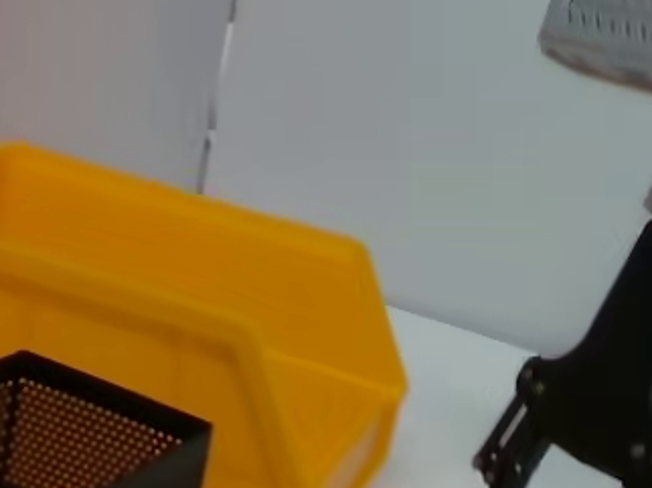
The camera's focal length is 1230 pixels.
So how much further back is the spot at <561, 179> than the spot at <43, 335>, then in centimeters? 37.8
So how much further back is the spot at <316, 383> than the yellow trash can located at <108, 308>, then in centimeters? 11.4
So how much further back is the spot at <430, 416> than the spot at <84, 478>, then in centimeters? 30.8
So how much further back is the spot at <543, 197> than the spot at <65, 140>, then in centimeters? 12.9
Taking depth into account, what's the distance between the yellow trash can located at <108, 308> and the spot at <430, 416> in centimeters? 29.6
